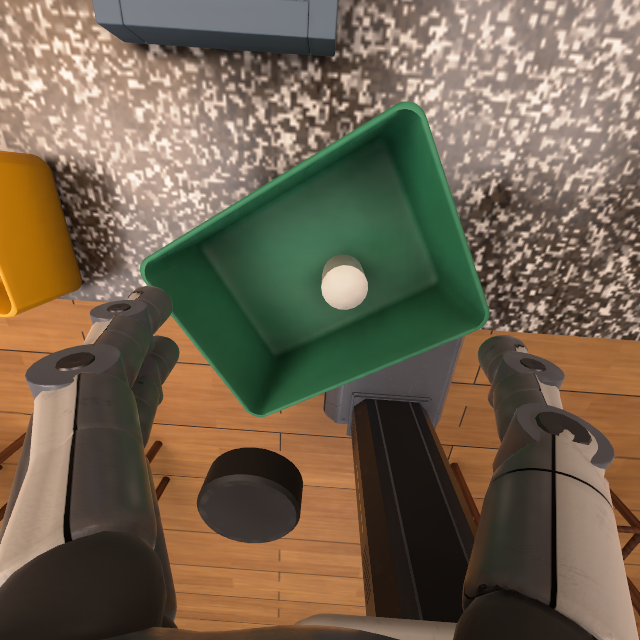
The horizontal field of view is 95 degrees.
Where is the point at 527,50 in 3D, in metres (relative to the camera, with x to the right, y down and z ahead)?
(0.124, -0.161, 0.177)

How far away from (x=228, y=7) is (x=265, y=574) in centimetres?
278.6

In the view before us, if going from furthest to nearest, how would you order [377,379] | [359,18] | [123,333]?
[377,379] > [359,18] > [123,333]

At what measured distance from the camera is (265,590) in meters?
2.183

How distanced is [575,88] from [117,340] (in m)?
0.281

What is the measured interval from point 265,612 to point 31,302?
123.69 inches

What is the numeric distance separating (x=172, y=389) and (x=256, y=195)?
5.016 feet

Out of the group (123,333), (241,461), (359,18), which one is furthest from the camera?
(241,461)

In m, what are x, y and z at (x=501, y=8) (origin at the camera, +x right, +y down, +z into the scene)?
(0.104, -0.179, 0.169)

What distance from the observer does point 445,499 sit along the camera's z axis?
0.741 m

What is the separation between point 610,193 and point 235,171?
264 mm

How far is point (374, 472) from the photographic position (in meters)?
0.810

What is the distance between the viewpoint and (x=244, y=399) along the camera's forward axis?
194mm

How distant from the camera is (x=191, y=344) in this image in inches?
52.57

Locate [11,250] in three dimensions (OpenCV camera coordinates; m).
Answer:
(-0.195, -0.044, 0.186)

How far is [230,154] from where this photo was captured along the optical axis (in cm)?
20.4

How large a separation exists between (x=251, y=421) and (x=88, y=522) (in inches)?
62.50

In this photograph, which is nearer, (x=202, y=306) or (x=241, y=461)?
(x=202, y=306)

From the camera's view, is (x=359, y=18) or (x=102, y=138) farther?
(x=102, y=138)

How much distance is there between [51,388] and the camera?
61 millimetres

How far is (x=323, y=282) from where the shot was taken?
200mm

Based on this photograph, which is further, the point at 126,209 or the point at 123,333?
the point at 126,209

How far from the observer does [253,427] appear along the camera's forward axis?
5.014ft
